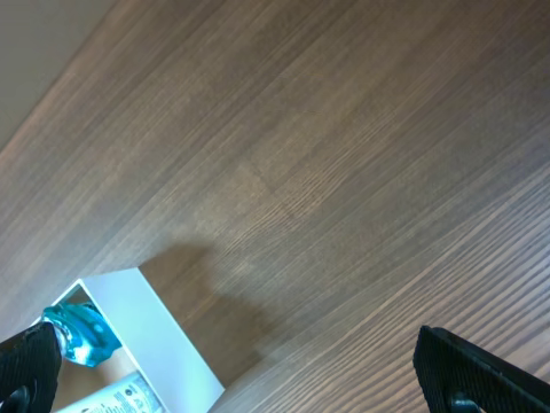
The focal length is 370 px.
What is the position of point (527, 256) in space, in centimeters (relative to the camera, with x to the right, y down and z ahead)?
(24.0, 4.8, 37.1)

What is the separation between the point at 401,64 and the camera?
404mm

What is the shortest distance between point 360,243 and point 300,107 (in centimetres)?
16.6

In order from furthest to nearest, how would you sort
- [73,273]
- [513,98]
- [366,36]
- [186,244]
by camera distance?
[73,273] > [186,244] > [366,36] > [513,98]

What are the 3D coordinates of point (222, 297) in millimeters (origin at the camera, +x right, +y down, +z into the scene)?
(-62, 108, 436)

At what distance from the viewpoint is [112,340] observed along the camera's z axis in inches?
13.82

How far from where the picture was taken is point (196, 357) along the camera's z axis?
0.43m

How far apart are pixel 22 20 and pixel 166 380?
0.44 metres

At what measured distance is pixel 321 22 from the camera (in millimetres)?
426

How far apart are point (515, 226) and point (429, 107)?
0.14 m

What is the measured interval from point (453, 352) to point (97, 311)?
0.36 m

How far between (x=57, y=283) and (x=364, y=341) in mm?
406

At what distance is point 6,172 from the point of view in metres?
0.52

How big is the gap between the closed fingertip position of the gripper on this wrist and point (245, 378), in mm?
370

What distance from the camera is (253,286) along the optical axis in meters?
0.43

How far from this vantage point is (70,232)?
0.49 meters

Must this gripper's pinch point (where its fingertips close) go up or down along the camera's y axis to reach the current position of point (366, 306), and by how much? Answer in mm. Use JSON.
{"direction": "down", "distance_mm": 71}

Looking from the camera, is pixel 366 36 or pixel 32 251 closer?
pixel 366 36

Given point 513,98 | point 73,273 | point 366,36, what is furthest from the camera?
point 73,273

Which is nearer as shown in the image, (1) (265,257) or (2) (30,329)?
(2) (30,329)

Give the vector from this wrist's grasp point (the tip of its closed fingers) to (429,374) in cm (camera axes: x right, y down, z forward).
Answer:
(4.6, 0.7, 0.0)

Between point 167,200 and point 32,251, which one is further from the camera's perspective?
point 32,251

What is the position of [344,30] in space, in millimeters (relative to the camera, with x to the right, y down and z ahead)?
(77, -196, 420)

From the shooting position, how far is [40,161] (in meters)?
0.51

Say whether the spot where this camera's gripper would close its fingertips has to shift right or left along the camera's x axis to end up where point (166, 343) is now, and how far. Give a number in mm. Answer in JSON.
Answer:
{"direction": "left", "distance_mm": 112}

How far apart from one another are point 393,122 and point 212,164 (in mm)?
209

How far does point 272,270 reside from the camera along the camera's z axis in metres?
0.42
